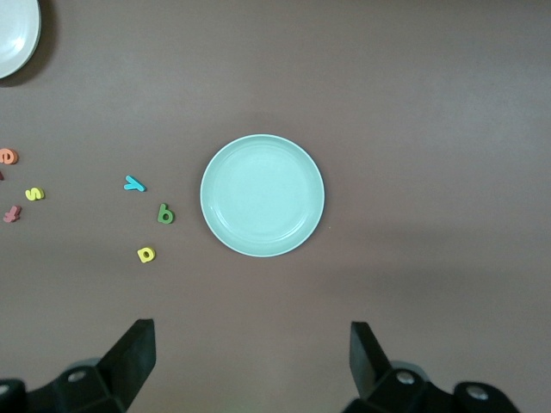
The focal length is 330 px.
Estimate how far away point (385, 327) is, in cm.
60.0
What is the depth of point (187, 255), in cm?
58.0
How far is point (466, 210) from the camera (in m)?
0.561
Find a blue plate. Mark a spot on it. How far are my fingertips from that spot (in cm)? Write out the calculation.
Where the fingertips would meet: at (255, 329), depth ≈ 16.4 cm
Blue plate: at (263, 195), depth ≈ 55.4 cm
Ahead = object depth - fingertip depth = 55.4 - 16.4 = 39.0 cm
Right of the fingertips ≈ -1.4 cm
Down from the fingertips ≈ -8.0 cm
Straight-line distance = sqrt(ahead^2 + right^2 + down^2) = sqrt(39.0^2 + (-1.4)^2 + (-8.0)^2) = 39.8 cm
